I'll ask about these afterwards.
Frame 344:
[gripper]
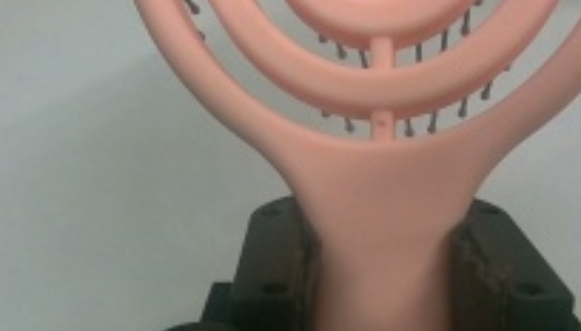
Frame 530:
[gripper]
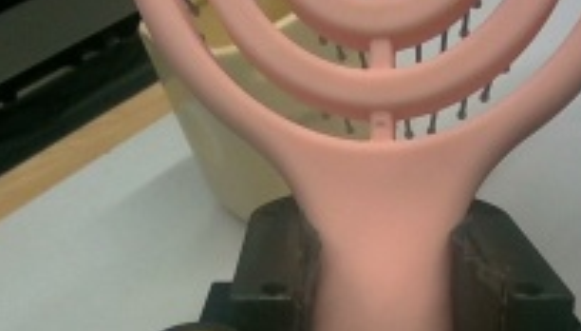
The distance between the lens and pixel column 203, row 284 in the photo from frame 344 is 20.8 cm.
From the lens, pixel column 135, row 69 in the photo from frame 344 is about 26.8 cm away.
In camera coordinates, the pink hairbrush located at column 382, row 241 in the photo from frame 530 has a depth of 9.1 cm.
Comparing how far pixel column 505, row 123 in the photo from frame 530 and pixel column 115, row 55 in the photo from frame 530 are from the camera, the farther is pixel column 115, row 55 in the photo from frame 530.
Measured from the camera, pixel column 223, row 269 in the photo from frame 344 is 21.0 cm away.
